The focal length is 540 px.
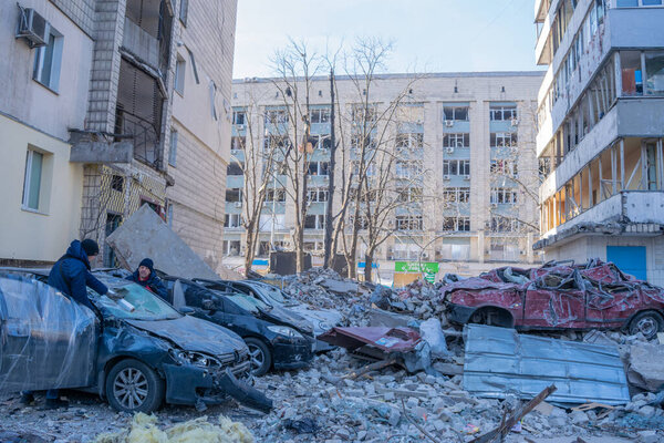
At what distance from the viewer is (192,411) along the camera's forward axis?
19.9 feet

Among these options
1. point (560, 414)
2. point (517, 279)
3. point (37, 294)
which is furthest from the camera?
point (517, 279)

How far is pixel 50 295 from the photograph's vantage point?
18.4ft

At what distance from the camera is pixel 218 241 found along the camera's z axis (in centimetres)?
2505

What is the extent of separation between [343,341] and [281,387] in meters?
1.71

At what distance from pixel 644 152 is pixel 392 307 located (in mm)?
10045

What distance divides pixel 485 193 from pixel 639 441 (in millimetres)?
42923

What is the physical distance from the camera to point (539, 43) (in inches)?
1144

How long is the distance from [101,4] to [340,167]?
36.8 m

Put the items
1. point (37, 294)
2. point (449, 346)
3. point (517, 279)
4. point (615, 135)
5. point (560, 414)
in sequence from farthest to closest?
point (615, 135) > point (517, 279) > point (449, 346) > point (560, 414) > point (37, 294)

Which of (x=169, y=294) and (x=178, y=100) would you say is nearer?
(x=169, y=294)

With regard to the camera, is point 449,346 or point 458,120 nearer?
point 449,346

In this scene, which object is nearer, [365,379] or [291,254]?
[365,379]

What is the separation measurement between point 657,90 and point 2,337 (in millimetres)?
18706

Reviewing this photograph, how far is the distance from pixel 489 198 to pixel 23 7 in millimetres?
41660

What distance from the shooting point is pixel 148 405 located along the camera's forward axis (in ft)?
18.6

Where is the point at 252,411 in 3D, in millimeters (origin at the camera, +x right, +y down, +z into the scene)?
(-927, 2224, 6273)

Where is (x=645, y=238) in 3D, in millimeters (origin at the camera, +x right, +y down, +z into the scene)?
(10376, 567, 17703)

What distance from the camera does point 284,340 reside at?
861 cm

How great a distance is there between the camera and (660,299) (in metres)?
11.9

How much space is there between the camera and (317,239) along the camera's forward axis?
4875 cm

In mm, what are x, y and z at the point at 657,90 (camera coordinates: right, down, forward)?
(10332, -4157, 16969)

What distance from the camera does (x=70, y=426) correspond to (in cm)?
534
